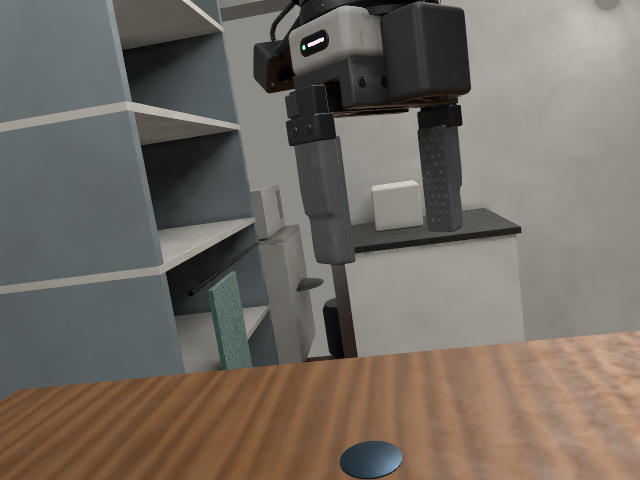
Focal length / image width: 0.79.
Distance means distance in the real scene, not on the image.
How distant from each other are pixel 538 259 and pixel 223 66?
2042 millimetres

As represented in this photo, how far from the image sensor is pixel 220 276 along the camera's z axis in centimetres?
282.7

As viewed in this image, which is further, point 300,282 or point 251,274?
point 300,282

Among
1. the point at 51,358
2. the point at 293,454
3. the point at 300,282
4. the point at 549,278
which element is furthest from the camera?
the point at 300,282

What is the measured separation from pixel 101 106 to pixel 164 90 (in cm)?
126.5

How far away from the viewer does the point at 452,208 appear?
26.3 cm

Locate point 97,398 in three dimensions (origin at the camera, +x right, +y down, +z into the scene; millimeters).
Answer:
(-426, 303, 970)

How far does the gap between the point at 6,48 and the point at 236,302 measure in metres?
1.153

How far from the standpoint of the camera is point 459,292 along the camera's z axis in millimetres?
2250

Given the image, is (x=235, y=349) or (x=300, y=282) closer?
(x=235, y=349)

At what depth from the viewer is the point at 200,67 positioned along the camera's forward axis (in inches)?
104.19

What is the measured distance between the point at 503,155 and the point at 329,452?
8.188 ft

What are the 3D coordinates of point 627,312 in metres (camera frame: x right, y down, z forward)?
(1.758, 0.415, 2.898)

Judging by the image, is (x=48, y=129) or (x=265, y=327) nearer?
(x=48, y=129)

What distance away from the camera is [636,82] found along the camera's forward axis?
269.3cm

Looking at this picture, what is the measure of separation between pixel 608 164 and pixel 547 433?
8.450 ft

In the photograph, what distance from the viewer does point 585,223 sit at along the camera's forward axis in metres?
2.842

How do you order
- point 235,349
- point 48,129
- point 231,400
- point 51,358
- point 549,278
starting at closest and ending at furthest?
point 231,400
point 48,129
point 51,358
point 235,349
point 549,278

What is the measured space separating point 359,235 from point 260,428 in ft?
6.024

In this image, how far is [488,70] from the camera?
276.4cm

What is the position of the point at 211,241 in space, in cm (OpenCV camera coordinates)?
(-44.1, 0.6, 205.9)

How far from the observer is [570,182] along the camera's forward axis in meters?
2.814

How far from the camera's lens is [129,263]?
1.574 metres
